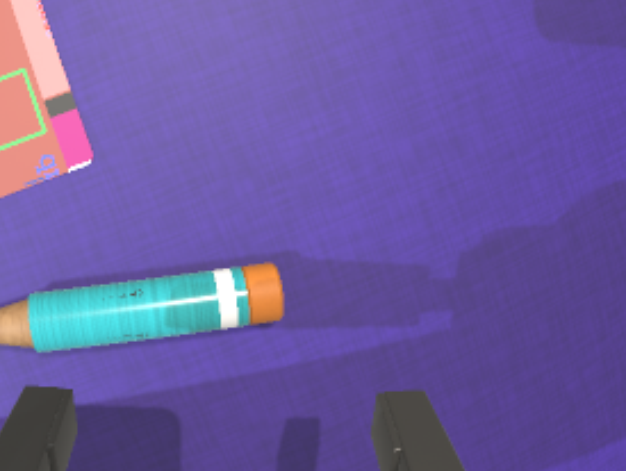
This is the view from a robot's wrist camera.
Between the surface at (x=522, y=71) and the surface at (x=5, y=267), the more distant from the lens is the surface at (x=522, y=71).
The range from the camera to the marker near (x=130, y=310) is 19.2 cm.
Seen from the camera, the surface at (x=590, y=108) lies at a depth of 24.7 cm.
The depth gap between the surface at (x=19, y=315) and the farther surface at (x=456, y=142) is 4.6 cm.
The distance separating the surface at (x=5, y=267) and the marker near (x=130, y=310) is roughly 4.5 cm.
